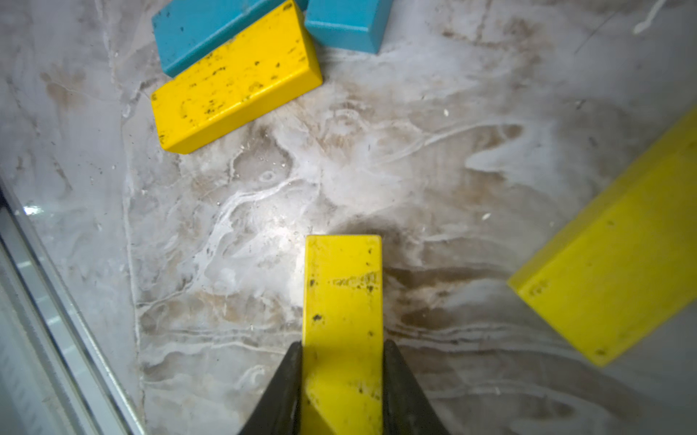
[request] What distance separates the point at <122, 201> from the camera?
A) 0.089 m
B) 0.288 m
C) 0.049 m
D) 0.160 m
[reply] D
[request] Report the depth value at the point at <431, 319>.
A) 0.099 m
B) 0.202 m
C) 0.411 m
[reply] A
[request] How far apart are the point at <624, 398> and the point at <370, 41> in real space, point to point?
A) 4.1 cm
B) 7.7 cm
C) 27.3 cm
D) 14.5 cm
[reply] D
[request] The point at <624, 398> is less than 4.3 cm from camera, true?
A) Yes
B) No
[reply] B
